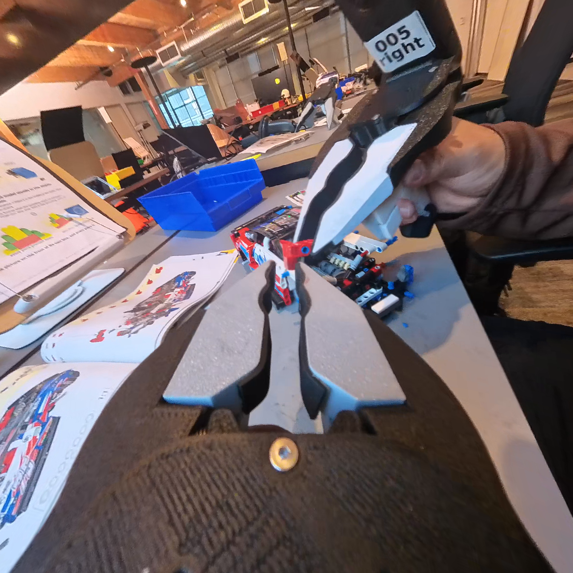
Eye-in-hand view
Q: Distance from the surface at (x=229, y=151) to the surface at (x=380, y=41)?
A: About 104.1 cm.
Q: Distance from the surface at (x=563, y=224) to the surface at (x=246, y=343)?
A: About 30.2 cm.
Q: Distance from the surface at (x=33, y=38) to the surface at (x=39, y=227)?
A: About 603.5 cm.
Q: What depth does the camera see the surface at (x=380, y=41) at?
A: About 16.7 cm.
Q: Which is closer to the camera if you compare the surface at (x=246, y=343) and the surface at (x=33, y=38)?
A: The surface at (x=246, y=343).
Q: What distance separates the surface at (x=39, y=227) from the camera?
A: About 41.6 cm.
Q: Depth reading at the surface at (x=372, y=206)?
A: About 15.1 cm.
